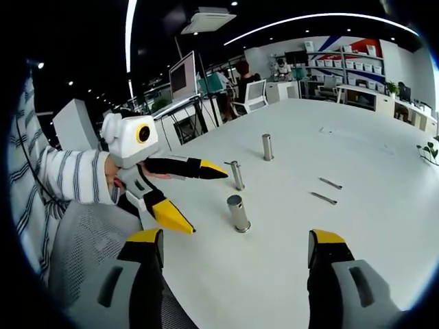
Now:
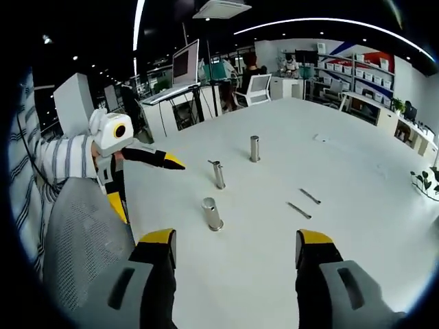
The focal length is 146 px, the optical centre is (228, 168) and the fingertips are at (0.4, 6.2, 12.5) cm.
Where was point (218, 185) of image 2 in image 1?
[237, 187]
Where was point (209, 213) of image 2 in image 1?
[236, 212]
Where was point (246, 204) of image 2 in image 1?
[270, 201]
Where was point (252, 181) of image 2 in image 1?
[271, 178]
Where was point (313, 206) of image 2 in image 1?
[335, 192]
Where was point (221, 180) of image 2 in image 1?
[240, 181]
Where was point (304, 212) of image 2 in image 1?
[328, 199]
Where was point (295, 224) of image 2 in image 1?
[322, 211]
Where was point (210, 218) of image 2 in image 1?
[236, 218]
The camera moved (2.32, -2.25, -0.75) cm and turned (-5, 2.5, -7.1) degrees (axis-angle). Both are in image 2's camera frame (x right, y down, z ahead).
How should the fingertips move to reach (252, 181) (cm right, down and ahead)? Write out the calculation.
In image 1: (271, 178)
Lens distortion: too large to triangulate
Estimated depth ≈ 30.6 cm
Right of the camera ≈ 5.2 cm
Down from the camera ≈ 2.8 cm
From the fingertips = (right, down, depth) − fingertips = (5.2, 2.8, 30.6) − (0.4, 6.2, 12.5) = (4.8, -3.4, 18.1) cm
Between the fingers? no
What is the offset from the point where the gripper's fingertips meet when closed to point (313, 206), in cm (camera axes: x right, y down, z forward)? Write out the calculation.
In image 1: (335, 192)
Lens distortion: too large to triangulate
Estimated depth ≈ 23.1 cm
Right of the camera ≈ 15.7 cm
Down from the camera ≈ 7.1 cm
From the fingertips = (right, down, depth) − fingertips = (15.7, 7.1, 23.1) − (0.4, 6.2, 12.5) = (15.3, 0.9, 10.6) cm
Between the fingers? no
